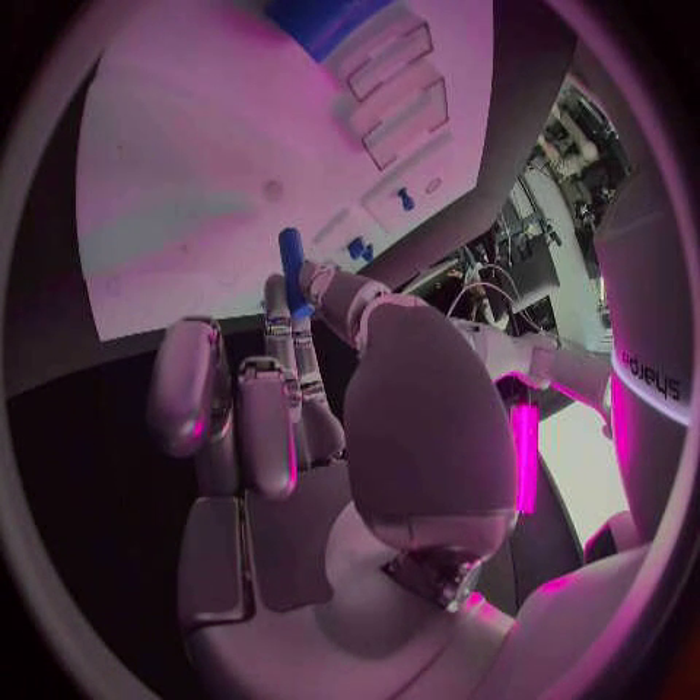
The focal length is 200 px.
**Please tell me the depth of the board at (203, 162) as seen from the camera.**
3.1 in.

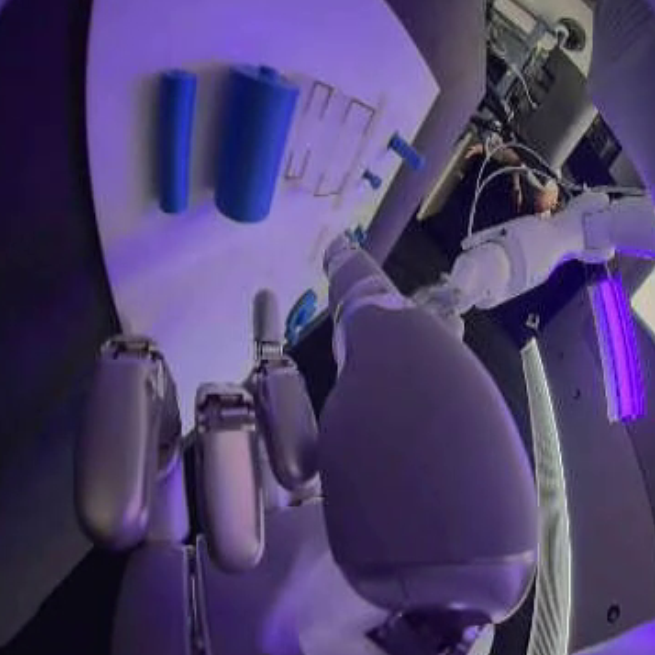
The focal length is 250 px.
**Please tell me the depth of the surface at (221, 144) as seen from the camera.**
4.5 in.

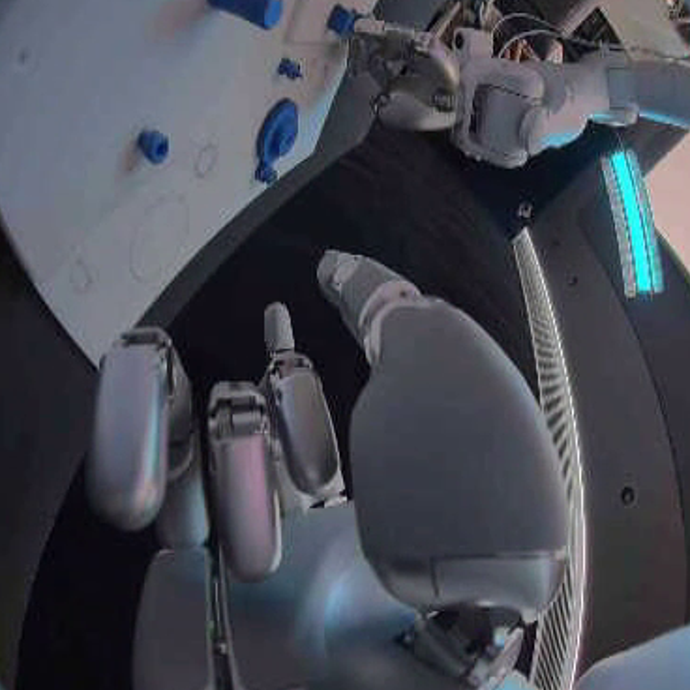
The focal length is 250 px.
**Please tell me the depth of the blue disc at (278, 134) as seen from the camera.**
9.0 in.

